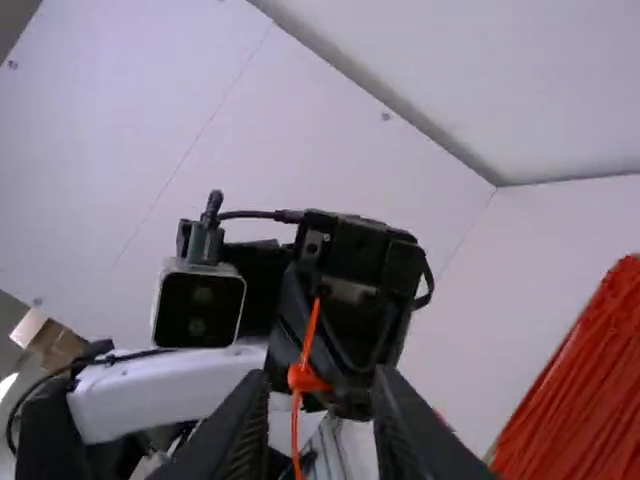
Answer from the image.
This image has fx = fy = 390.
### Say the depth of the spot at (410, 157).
33.8 inches

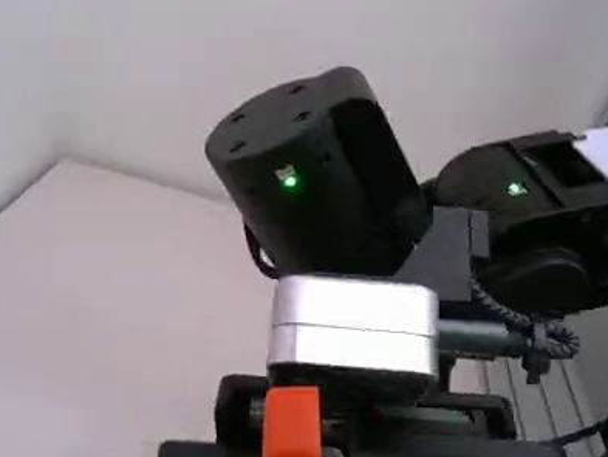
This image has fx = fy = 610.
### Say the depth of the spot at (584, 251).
9.9 inches

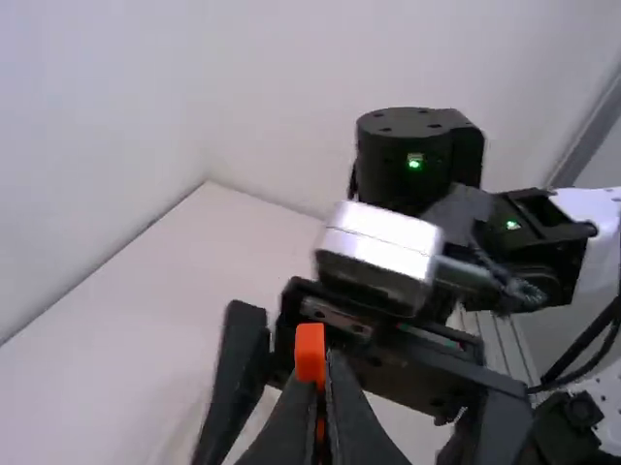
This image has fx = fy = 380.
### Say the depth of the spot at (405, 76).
30.8 inches

